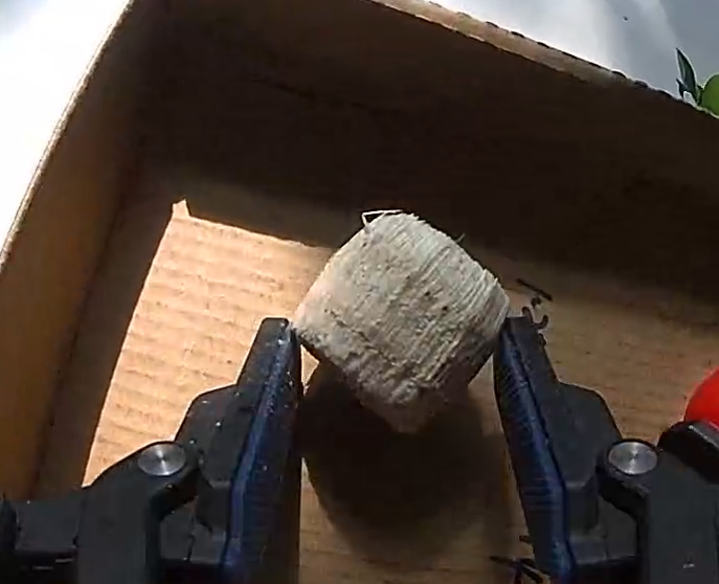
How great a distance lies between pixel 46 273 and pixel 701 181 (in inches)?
6.23

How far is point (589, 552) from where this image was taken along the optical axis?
0.072 m

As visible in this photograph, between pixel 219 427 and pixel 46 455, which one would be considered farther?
pixel 46 455

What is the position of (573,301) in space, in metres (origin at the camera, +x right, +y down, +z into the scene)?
(0.052, 0.004, 0.152)

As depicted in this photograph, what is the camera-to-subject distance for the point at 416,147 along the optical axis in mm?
152

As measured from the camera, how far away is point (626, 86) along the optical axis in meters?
0.130

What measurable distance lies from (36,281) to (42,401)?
2.8 centimetres

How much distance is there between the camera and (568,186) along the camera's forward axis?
0.519ft

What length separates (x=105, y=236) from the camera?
5.23 inches

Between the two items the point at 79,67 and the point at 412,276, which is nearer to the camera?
the point at 412,276

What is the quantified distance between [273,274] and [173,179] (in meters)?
0.031

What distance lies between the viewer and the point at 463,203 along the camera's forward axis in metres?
0.151

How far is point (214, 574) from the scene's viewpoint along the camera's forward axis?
0.241ft

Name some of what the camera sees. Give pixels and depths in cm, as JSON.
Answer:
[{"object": "shallow cardboard box", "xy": [486, 48], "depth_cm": 12.7}]

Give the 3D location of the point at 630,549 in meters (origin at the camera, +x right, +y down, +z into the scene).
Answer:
(0.032, 0.034, 0.071)

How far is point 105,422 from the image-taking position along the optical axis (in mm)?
125

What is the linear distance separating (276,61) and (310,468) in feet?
0.295

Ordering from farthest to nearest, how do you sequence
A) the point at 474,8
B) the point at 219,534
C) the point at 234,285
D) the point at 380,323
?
the point at 474,8 → the point at 234,285 → the point at 380,323 → the point at 219,534
